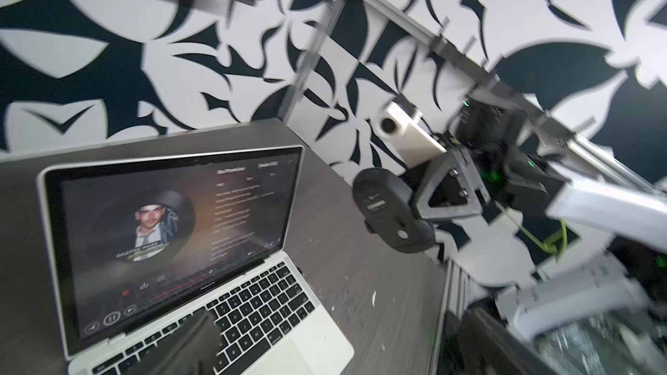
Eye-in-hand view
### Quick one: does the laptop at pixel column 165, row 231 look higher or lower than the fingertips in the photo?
The laptop at pixel column 165, row 231 is higher in the photo.

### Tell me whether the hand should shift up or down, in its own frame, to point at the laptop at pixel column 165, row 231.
Move down.

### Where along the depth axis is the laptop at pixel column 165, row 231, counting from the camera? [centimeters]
The depth is 30.1 centimetres.

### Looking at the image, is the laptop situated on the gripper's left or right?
Left.

